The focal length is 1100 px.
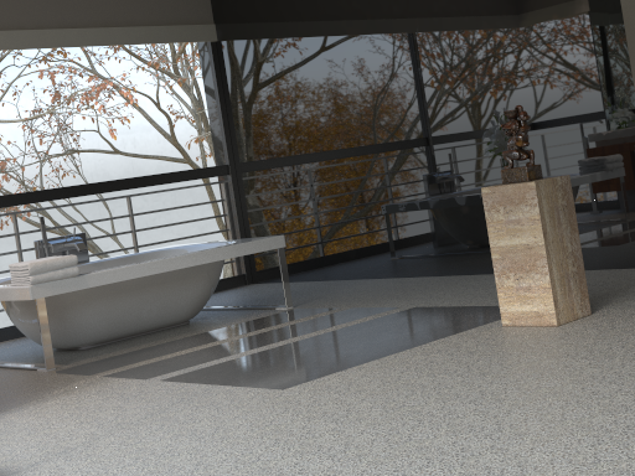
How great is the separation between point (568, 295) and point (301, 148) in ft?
13.3

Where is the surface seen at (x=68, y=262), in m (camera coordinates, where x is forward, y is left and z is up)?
(6.41, 1.46, -0.14)

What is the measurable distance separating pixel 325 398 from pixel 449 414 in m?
0.71

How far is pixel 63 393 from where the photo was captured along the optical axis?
549 cm

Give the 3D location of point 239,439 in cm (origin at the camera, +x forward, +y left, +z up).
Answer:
(396, 28, -71)

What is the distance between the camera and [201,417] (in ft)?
14.6

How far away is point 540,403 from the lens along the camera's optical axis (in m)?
3.84

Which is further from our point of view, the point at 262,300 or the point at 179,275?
the point at 262,300

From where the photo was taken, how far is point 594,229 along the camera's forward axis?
23.4 ft

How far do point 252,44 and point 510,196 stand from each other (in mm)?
4458

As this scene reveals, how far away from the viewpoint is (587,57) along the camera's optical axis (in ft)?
22.9

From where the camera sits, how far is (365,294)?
25.4 feet

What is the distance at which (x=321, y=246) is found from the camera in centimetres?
905

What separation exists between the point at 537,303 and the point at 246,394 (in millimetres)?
1526

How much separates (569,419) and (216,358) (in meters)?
2.66

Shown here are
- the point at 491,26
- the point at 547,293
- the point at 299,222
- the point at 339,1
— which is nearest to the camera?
the point at 547,293

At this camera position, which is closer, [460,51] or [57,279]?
[57,279]

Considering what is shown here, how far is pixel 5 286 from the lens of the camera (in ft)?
21.3

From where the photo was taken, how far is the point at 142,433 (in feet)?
14.1

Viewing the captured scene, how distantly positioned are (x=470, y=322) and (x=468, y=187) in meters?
2.21

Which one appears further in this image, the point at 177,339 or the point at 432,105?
the point at 432,105

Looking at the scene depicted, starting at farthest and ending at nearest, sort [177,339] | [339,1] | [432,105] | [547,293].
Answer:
[339,1] > [432,105] > [177,339] > [547,293]

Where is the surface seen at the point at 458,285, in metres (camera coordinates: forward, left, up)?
(7.45, -0.94, -0.32)
